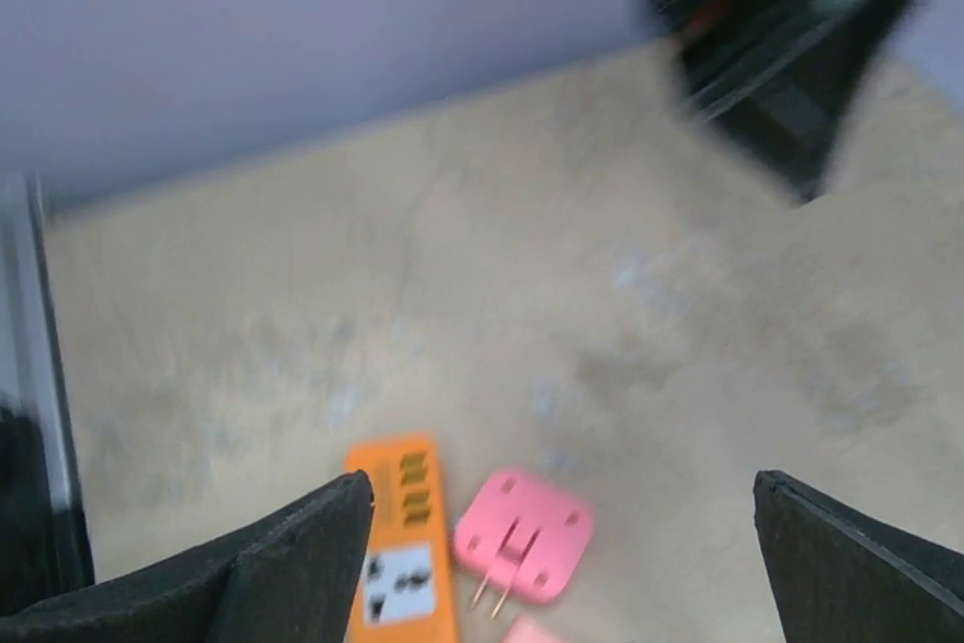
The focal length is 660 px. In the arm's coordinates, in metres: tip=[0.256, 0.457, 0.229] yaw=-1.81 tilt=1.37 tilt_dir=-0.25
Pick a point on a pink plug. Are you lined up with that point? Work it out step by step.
Pink plug: pixel (525, 527)
Where the gripper would land if lowered vertically: (552, 641)
Gap right in the image ≈ -0.015 m
Gap up in the image ≈ 0.056 m
Image right, in the arm's axes = (cos(yaw), sin(yaw)) = (cos(-1.81), sin(-1.81)) = (-0.237, -0.972)
Image up, in the arm's axes = (-sin(yaw), cos(yaw)) = (0.972, -0.237)
Move = gap right × image right + gap up × image up = -0.015 × (-0.237, -0.972) + 0.056 × (0.972, -0.237) = (0.058, 0.001) m
New position = tip + move = (0.256, 0.457) + (0.058, 0.001) = (0.314, 0.458) m
Length of the move = √(0.058² + 0.001²) = 0.058 m
Lined up (within 0.02 m)? 0.058 ≥ 0.02, so no
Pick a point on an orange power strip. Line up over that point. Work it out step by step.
Orange power strip: pixel (402, 633)
Where the gripper would land if lowered vertically: (552, 641)
Gap right in the image ≈ -0.069 m
Gap up in the image ≈ 0.001 m
Image right, in the arm's axes = (cos(yaw), sin(yaw)) = (cos(-1.81), sin(-1.81)) = (-0.237, -0.972)
Image up, in the arm's axes = (-sin(yaw), cos(yaw)) = (0.972, -0.237)
Move = gap right × image right + gap up × image up = -0.069 × (-0.237, -0.972) + 0.001 × (0.972, -0.237) = (0.017, 0.067) m
New position = tip + move = (0.256, 0.457) + (0.017, 0.067) = (0.273, 0.524) m
Length of the move = √(0.017² + 0.067²) = 0.069 m
Lined up before the move (within 0.02 m)? 0.069 ≥ 0.02, so no
